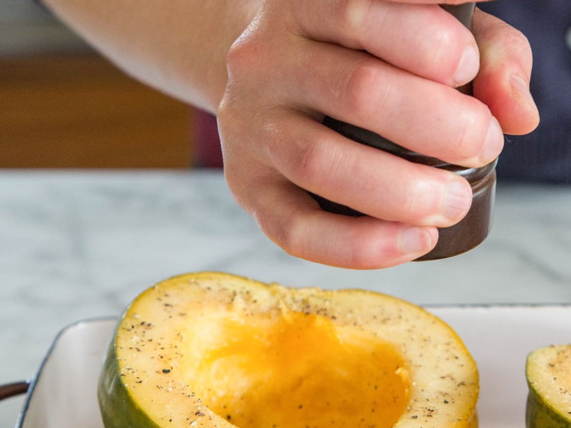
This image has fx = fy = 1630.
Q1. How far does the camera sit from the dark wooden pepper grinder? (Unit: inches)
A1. 20.9 in

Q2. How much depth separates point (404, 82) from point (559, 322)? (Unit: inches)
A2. 5.7 in

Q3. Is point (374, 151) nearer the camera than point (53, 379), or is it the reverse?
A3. Point (374, 151)

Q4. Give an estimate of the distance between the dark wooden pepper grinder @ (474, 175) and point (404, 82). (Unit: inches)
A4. 1.8 in

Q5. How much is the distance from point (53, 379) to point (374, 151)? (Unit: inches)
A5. 7.0 in

